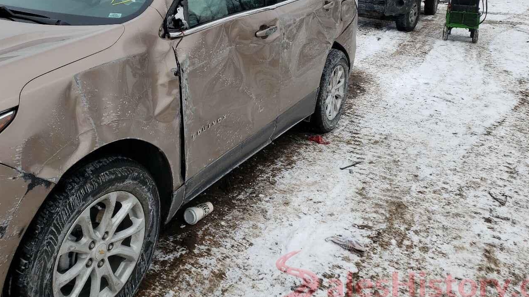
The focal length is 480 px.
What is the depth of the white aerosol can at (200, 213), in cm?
312.7
